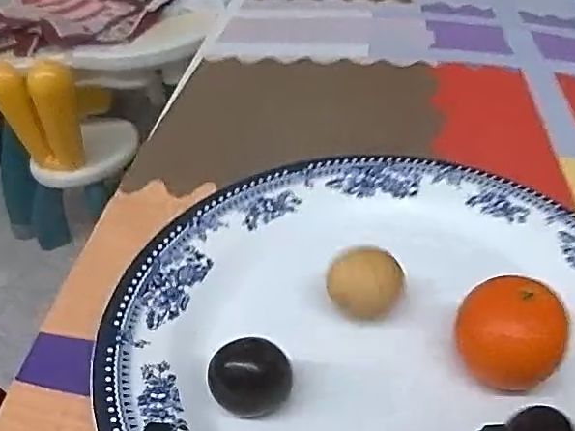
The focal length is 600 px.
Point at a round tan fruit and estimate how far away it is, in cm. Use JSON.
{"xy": [367, 275], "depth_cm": 21.2}
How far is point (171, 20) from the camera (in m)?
1.125
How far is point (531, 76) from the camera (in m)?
0.395
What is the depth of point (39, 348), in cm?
21.2
